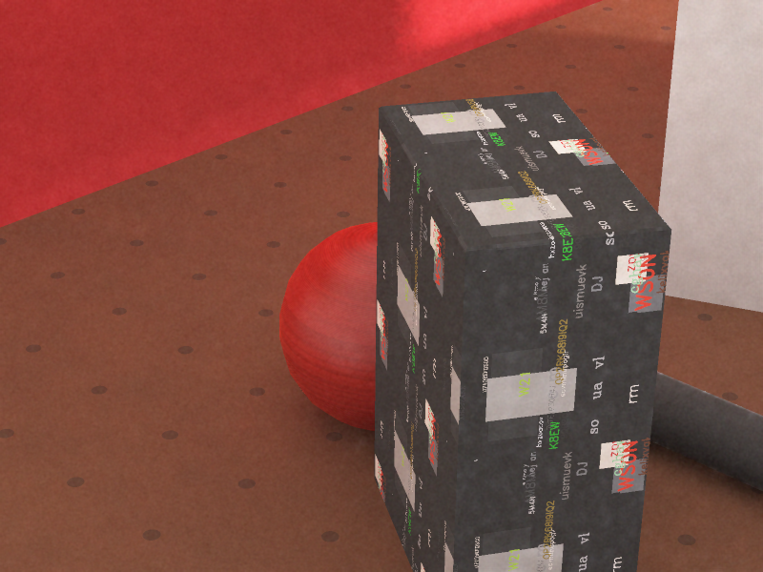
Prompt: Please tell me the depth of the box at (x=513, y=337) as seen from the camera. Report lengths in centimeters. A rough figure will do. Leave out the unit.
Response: 51

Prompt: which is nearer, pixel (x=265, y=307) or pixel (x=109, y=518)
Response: pixel (x=109, y=518)

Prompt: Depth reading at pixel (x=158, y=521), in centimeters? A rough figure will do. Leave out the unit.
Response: 63

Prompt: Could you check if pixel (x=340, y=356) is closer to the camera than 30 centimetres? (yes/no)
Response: No

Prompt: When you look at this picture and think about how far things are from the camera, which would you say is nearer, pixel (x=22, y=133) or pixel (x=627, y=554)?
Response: pixel (x=627, y=554)

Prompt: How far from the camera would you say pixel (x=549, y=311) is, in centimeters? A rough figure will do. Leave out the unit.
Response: 51

